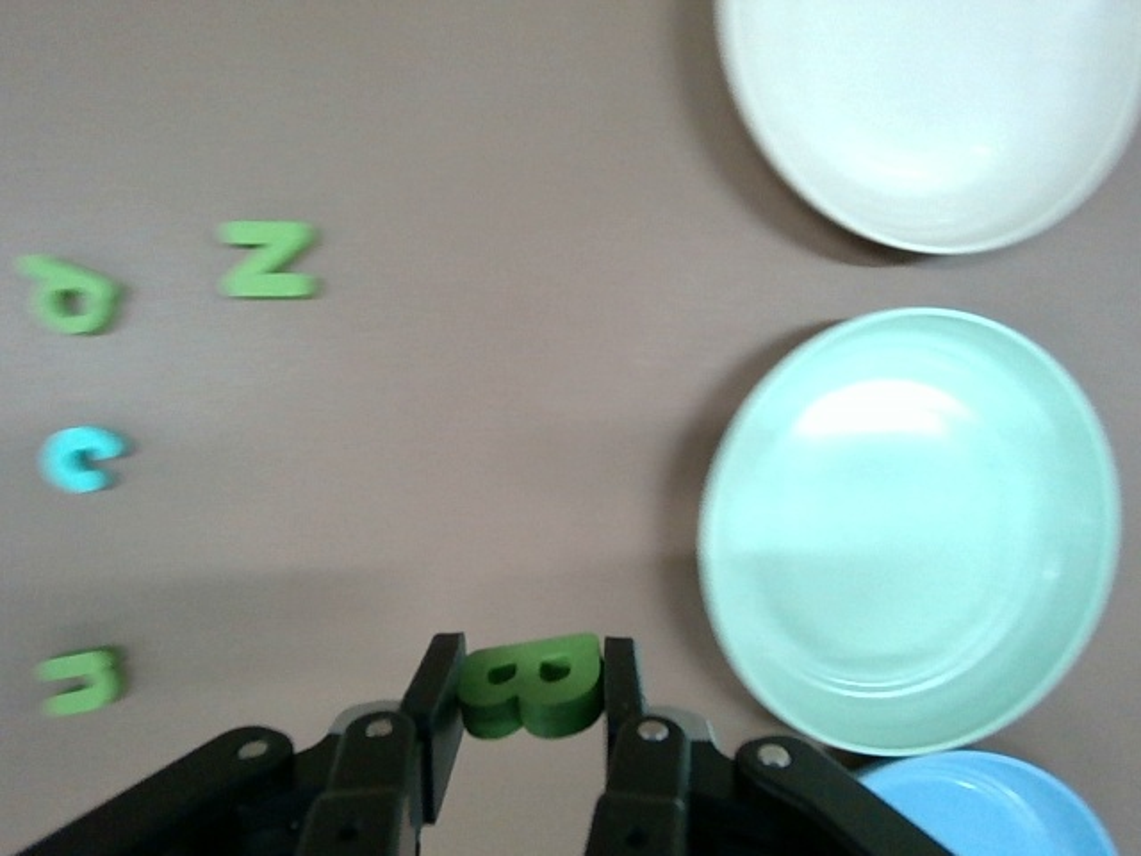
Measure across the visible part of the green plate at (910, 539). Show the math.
Real size ~ 19.9 cm
Edges: (909, 309), (909, 753)
Size in pixels = 753 - 309 = 444 px
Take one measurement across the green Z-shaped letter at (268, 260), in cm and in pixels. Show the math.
Real size ~ 2.9 cm
Edges: (268, 222), (268, 296)
Size in pixels = 296 - 222 = 74 px
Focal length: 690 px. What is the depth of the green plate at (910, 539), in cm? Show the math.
Distance from the camera = focal length * real size / size in pixels = 690 * 19.9 / 444 = 30.9 cm
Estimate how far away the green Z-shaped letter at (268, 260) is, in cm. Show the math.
Distance from the camera = focal length * real size / size in pixels = 690 * 2.9 / 74 = 27.0 cm
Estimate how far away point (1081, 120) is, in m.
0.318
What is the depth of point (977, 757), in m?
0.321
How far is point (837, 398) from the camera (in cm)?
30.5
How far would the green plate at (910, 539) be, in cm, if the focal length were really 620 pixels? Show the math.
Distance from the camera = focal length * real size / size in pixels = 620 * 19.9 / 444 = 27.8 cm
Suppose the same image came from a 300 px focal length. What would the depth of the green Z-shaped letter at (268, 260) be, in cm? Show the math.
Distance from the camera = focal length * real size / size in pixels = 300 * 2.9 / 74 = 11.8 cm
